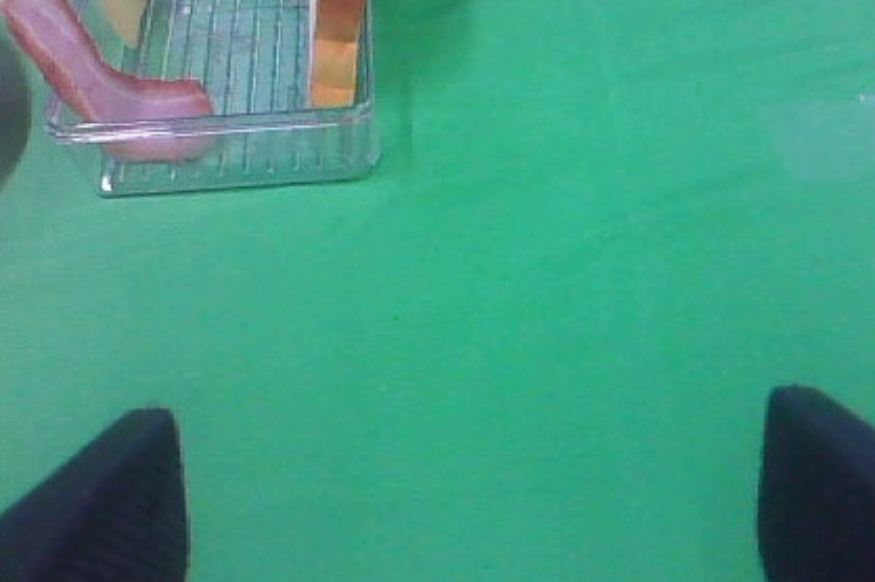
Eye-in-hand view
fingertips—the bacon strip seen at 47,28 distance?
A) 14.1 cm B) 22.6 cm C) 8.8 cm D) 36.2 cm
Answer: D)
